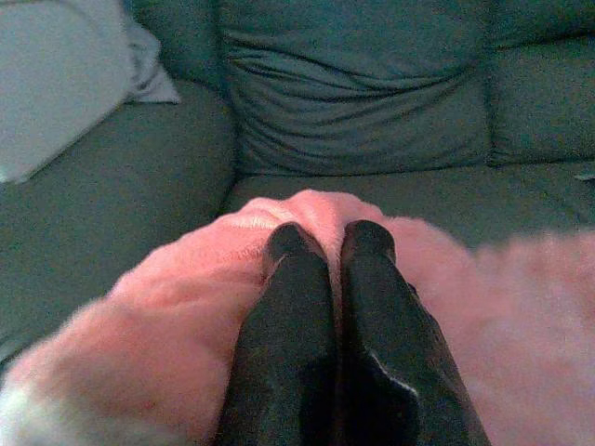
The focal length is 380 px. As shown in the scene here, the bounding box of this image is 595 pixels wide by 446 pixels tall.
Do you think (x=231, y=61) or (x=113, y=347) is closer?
(x=113, y=347)

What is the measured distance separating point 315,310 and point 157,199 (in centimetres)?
34.3

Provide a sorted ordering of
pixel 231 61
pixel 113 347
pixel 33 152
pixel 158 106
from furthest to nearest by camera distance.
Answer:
pixel 231 61
pixel 158 106
pixel 33 152
pixel 113 347

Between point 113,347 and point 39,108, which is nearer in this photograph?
point 113,347

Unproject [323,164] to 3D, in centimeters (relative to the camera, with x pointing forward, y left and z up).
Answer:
(66.2, -3.6, 10.3)

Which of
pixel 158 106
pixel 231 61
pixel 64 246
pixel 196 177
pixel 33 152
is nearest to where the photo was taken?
pixel 64 246

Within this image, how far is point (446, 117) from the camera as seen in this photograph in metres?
0.687

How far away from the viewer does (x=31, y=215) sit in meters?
0.294

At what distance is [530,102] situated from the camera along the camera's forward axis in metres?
0.707

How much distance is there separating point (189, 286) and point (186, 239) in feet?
0.123

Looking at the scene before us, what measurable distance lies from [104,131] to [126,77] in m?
0.132

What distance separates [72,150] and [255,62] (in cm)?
36.3

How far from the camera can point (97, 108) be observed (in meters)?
0.446

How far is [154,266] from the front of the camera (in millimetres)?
107

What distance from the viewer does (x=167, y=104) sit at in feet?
1.850

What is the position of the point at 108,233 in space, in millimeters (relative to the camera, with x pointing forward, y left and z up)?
(309, 161, -8)

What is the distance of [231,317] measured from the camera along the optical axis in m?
0.075

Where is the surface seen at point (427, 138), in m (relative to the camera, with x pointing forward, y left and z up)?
(0.678, -0.225, 0.153)

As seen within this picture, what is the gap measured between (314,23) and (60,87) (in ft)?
1.306

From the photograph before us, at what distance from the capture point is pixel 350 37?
61.5cm

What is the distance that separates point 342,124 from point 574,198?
0.381 meters

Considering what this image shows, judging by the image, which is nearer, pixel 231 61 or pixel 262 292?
pixel 262 292

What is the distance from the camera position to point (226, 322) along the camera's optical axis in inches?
2.85
